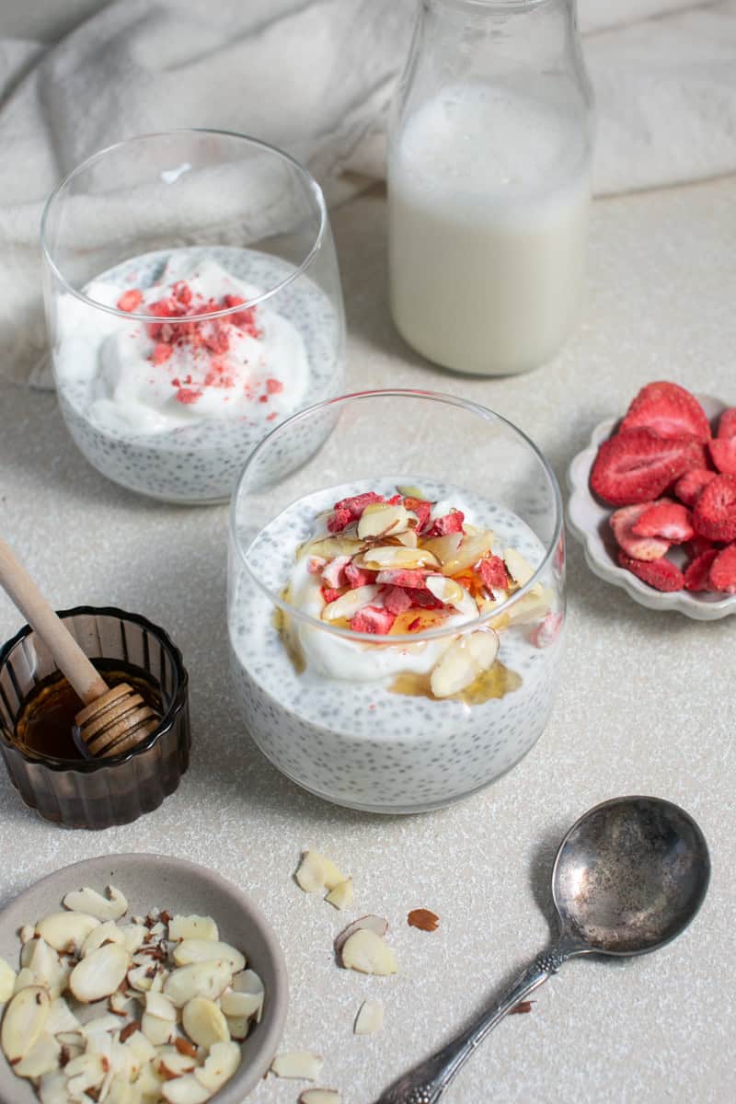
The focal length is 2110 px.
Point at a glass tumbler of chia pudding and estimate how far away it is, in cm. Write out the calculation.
Position in the image: (396, 600)
Edge pixels: (386, 811), (409, 391)
Span in the image = √((409 − 386)² + (811 − 391)²) = 421 px
Physical span ≈ 10.4 cm
Distance = focal length × physical span / span in the image = 2110 × 10.4 / 421 = 52.1 cm
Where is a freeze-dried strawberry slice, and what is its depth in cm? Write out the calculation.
Position in the image: (641, 465)
Edge pixels: (591, 480), (702, 448)
Span in the image = √((702 − 591)² + (480 − 448)²) = 116 px
Physical span ≈ 3.4 cm
Distance = focal length × physical span / span in the image = 2110 × 3.4 / 116 = 61.8 cm
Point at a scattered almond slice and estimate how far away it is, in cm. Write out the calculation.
Position in the image: (464, 662)
Edge pixels: (432, 692), (496, 634)
Span in the image = √((496 − 432)² + (692 − 634)²) = 86 px
Physical span ≈ 2.0 cm
Distance = focal length × physical span / span in the image = 2110 × 2.0 / 86 = 49.1 cm
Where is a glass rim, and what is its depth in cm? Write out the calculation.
Position in the image: (404, 636)
Edge pixels: (232, 530), (559, 503)
Span in the image = √((559 − 232)² + (530 − 503)²) = 328 px
Physical span ≈ 7.8 cm
Distance = focal length × physical span / span in the image = 2110 × 7.8 / 328 = 50.2 cm
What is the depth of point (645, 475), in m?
0.608
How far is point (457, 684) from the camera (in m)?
0.501
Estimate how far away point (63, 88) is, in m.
0.700
